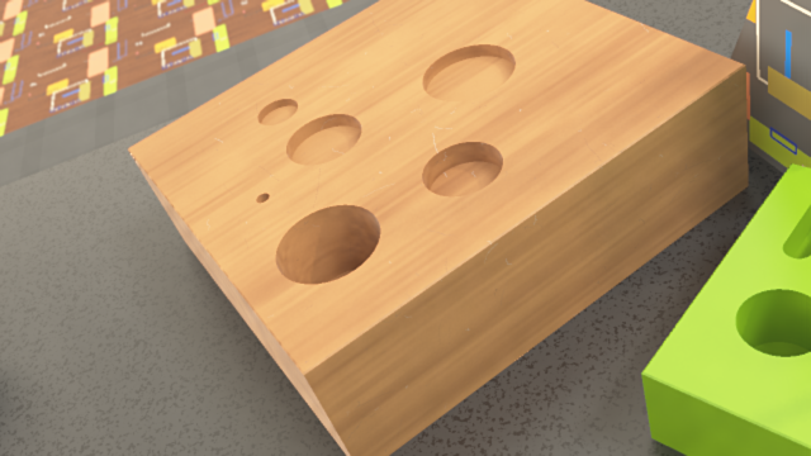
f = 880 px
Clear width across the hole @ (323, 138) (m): 0.029 m
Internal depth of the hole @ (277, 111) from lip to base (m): 0.004 m
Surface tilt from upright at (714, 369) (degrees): 90 deg
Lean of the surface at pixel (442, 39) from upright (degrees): 90 deg
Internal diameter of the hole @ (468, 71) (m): 0.035 m
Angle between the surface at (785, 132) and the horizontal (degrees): 90 deg
